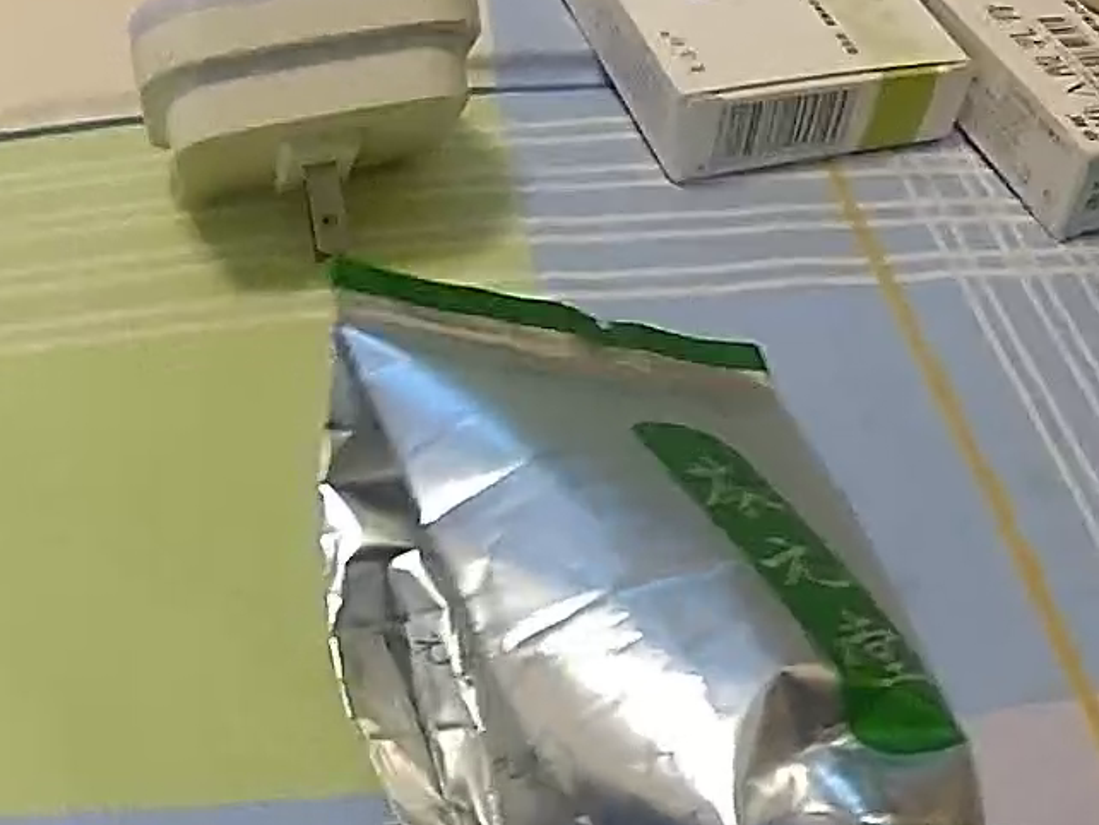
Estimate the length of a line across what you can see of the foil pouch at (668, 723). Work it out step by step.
Real size ≈ 6.2 cm
Edges: (380, 779), (928, 674)
Size in the image = sqrt((928 - 380)^2 + (779 - 674)^2) = 558 px
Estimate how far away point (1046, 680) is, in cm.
19.9
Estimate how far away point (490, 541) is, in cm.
14.3
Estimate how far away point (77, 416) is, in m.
0.20
